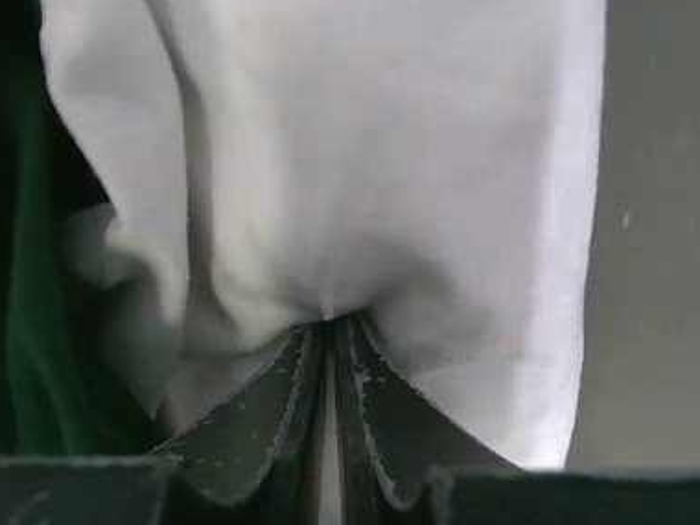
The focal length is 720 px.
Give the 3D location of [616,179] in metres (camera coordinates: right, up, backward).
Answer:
(0.047, 0.015, -0.127)

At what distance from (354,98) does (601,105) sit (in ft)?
0.139

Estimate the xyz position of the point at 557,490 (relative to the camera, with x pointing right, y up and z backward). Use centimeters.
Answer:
(0.9, -1.0, -3.4)

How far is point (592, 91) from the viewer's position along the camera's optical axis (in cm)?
11.5

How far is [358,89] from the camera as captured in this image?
114 millimetres

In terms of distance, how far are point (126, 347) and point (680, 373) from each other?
107 millimetres

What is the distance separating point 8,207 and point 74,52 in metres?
0.033

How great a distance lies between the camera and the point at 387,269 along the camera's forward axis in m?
0.126

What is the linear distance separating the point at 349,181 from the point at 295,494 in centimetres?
6.4

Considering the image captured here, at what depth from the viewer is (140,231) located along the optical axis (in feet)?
0.402

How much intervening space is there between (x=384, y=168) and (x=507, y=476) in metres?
0.088

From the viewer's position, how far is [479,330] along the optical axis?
132mm

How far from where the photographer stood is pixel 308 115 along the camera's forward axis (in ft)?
0.379

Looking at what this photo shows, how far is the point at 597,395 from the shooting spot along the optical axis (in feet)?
0.487

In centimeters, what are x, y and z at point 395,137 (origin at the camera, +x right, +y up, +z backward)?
(0.7, 2.0, -11.7)

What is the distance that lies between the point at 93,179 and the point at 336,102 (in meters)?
0.046

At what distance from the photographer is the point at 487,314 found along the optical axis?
0.130 metres

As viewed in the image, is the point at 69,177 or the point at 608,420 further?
the point at 608,420

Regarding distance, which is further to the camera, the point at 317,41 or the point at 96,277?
the point at 96,277

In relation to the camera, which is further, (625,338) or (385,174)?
(625,338)

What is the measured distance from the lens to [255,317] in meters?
0.132
